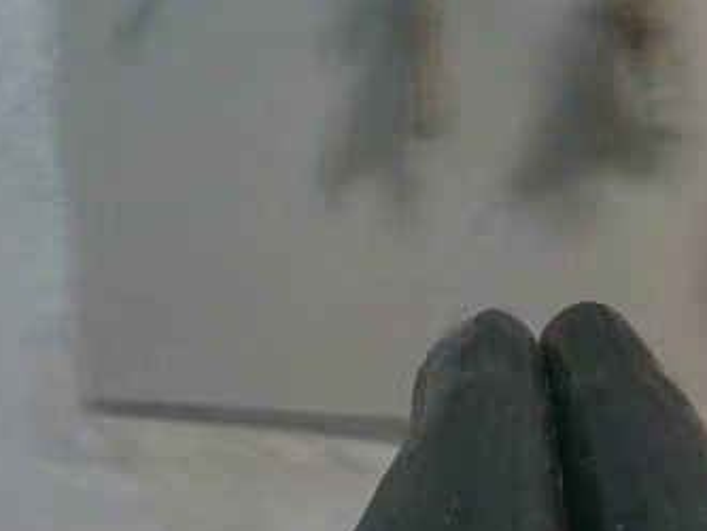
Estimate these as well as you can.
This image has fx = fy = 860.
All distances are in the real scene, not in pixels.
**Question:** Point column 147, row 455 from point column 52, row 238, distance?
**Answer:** 7.3 cm

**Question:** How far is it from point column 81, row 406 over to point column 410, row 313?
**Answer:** 11.2 cm

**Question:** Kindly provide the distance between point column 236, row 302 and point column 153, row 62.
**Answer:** 7.0 cm

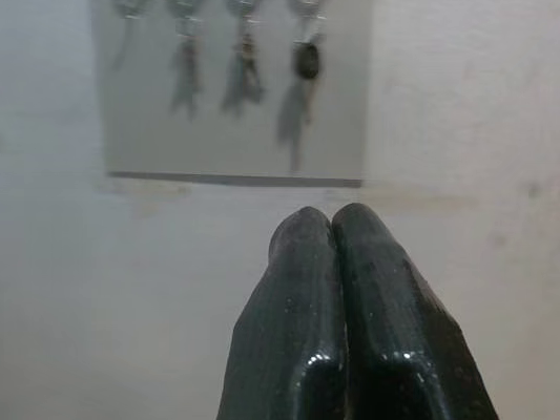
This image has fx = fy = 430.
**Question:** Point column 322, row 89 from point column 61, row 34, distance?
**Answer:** 27.5 cm

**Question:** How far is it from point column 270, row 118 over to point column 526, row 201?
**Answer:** 27.0 cm

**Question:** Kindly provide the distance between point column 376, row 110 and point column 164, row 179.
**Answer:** 23.8 cm

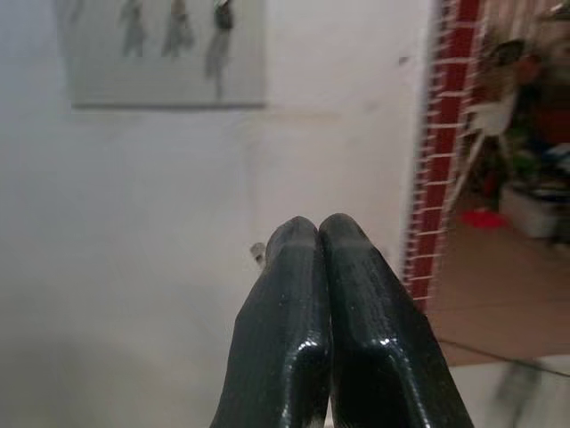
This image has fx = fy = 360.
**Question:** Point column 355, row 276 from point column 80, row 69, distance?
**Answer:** 56.7 cm

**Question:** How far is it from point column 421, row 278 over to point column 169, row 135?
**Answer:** 52.9 cm

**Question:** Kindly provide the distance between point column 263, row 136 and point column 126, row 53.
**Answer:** 22.4 cm

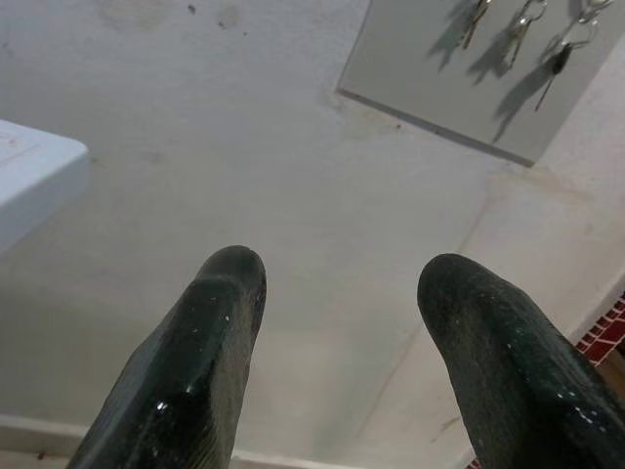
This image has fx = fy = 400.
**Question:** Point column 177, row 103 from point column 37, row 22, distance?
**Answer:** 15.6 cm

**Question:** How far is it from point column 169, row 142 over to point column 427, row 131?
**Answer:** 32.3 cm

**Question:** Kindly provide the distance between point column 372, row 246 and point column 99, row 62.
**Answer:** 41.5 cm

